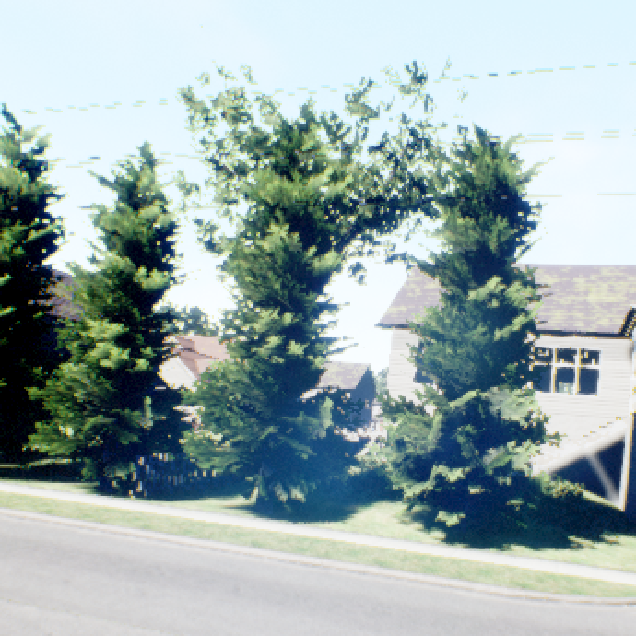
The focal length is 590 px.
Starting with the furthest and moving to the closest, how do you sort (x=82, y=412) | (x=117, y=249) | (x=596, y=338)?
(x=596, y=338), (x=117, y=249), (x=82, y=412)

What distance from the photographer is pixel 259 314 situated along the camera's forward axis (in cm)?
1716

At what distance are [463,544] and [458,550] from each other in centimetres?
126

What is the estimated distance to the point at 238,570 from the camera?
10.0 m

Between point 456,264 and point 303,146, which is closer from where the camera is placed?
point 456,264

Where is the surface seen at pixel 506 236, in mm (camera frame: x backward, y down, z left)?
(-14836, -2014, -4857)

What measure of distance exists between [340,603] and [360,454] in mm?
20363

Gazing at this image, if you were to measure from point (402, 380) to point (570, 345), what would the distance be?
7313 mm

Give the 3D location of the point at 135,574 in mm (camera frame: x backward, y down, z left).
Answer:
(-9415, 4095, 2826)

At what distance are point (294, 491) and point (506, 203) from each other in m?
9.35

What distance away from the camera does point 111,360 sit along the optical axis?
1825 centimetres

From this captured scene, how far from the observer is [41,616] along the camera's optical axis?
7.24m

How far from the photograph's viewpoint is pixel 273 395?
16391 millimetres

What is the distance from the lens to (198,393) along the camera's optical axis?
1769 cm

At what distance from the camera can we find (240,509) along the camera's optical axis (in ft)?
55.9

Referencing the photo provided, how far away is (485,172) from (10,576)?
1292 centimetres

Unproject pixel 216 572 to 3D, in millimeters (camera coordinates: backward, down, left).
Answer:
(-9815, 4312, 1658)

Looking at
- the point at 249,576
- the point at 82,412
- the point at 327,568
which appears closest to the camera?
the point at 249,576

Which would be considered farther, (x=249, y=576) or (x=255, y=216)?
(x=255, y=216)

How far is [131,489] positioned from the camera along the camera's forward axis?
1831 centimetres

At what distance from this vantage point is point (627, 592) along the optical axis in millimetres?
9451

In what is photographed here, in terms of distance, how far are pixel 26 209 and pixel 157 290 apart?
5249 mm
